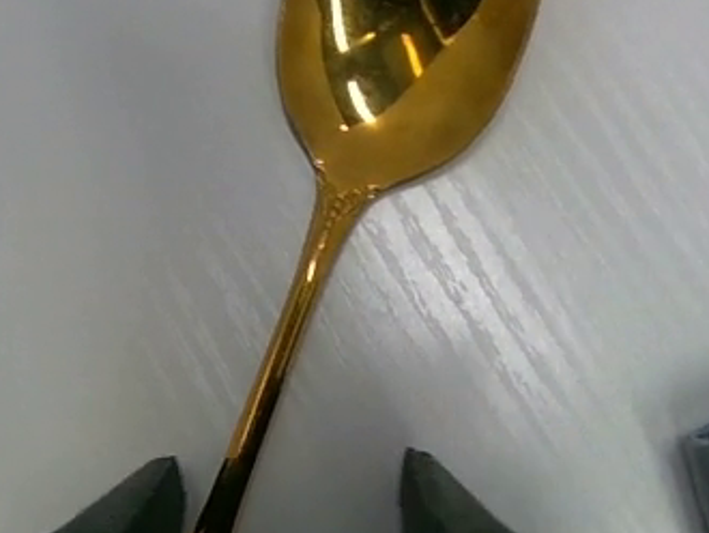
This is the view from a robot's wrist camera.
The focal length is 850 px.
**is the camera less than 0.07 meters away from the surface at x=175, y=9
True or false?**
false

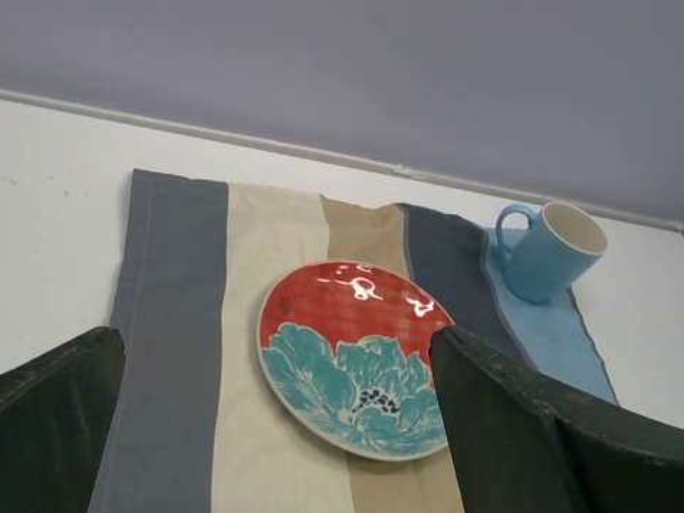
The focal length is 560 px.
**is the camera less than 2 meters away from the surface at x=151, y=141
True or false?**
true

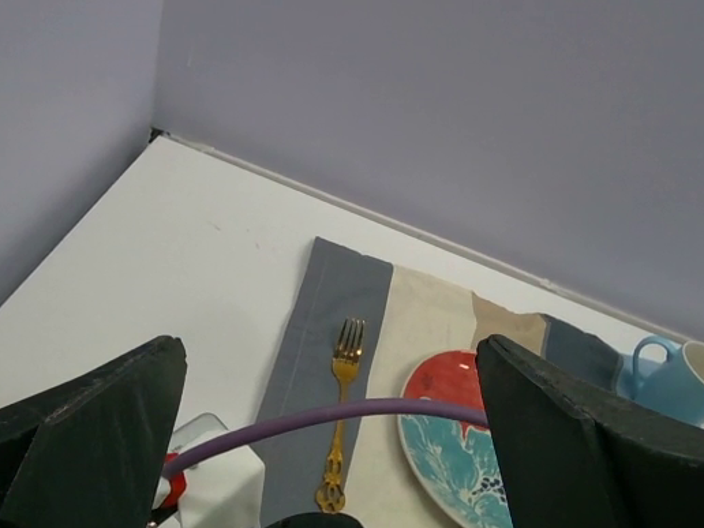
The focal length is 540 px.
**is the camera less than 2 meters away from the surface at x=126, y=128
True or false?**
true

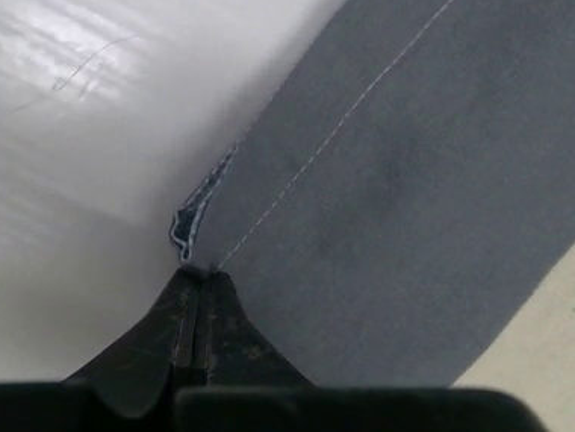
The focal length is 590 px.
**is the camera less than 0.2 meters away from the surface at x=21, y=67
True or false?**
true

